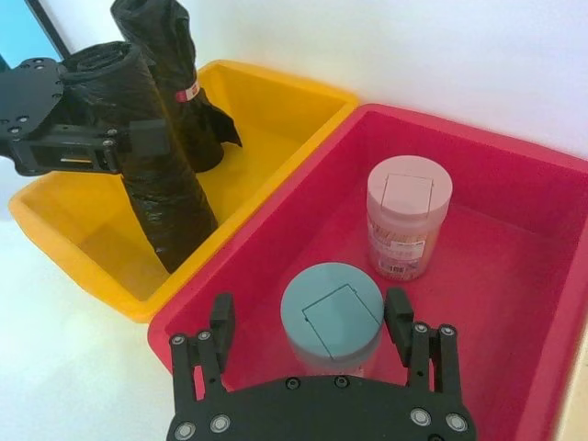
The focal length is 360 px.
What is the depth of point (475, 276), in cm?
25.9
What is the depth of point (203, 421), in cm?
9.4
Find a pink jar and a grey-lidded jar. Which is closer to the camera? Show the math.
Pink jar: at (407, 216), depth ≈ 20.5 cm
Grey-lidded jar: at (330, 316), depth ≈ 16.9 cm
Comparison: 16.9 < 20.5
Closer: grey-lidded jar
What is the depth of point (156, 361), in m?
0.25
